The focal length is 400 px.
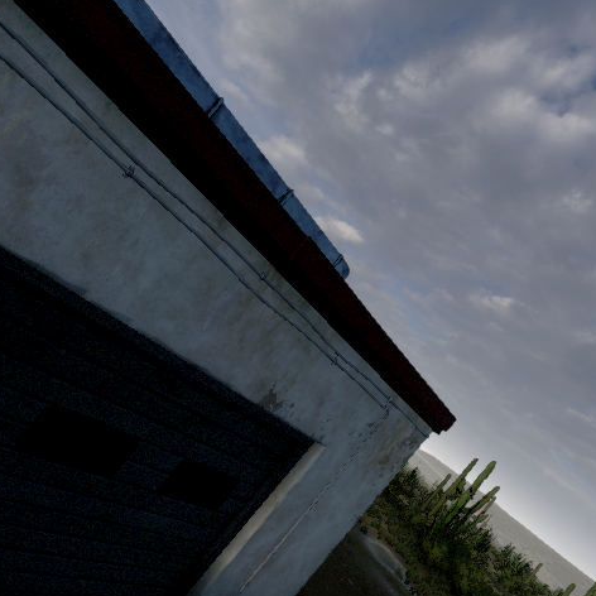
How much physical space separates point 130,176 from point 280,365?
1.60 metres

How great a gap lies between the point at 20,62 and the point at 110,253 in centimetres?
81

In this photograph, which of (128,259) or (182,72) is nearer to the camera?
(128,259)

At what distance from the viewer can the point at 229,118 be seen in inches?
129

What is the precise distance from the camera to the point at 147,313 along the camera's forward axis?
2.16m

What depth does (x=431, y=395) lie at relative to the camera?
4.04 m

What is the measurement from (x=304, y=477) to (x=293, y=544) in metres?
0.89

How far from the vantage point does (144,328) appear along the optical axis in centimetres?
219

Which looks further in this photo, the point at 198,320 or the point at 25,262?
the point at 198,320

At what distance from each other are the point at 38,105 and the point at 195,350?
1434 millimetres

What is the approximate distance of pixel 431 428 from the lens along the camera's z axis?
4485 mm

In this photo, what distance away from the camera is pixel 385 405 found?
12.5 ft

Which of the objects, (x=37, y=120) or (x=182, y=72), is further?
(x=182, y=72)

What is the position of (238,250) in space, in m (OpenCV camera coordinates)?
(-0.35, -0.27, 2.32)

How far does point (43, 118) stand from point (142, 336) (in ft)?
3.91

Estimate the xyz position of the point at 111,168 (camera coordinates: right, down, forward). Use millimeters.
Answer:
(-858, -590, 1825)

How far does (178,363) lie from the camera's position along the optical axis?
252 centimetres

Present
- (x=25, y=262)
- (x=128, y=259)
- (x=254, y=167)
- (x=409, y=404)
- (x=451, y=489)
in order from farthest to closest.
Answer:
(x=451, y=489)
(x=409, y=404)
(x=254, y=167)
(x=128, y=259)
(x=25, y=262)

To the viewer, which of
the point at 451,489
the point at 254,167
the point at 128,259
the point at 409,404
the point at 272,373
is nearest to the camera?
the point at 128,259

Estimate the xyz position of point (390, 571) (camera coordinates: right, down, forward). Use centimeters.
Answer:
(374, 1118, 1622)

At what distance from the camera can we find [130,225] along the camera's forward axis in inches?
77.1

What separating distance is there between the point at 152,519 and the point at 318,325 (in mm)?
1974

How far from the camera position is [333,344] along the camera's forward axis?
3.10 metres
